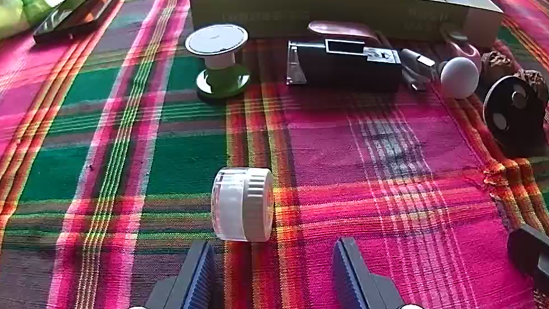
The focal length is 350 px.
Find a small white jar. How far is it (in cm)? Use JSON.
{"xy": [242, 203], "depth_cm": 11.4}
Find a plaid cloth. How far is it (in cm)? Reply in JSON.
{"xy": [139, 138], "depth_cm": 17.1}
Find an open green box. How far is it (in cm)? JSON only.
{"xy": [385, 5], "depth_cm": 21.3}
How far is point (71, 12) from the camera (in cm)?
31.0
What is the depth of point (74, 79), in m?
0.214
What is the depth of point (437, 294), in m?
0.113
